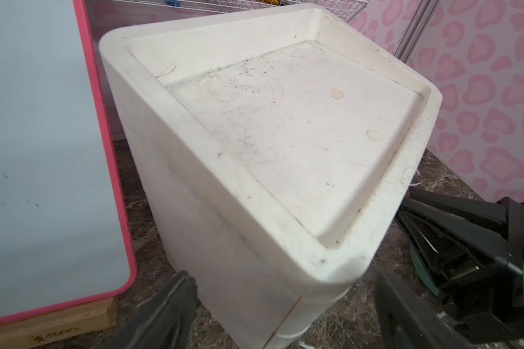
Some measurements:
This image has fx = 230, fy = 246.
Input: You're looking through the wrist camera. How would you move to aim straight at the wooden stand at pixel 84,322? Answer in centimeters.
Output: 19.0 left / 14.4 down
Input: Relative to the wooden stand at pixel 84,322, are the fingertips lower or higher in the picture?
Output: higher
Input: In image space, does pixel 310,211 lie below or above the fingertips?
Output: above
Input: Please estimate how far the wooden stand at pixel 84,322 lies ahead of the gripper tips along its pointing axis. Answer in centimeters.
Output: 6.4
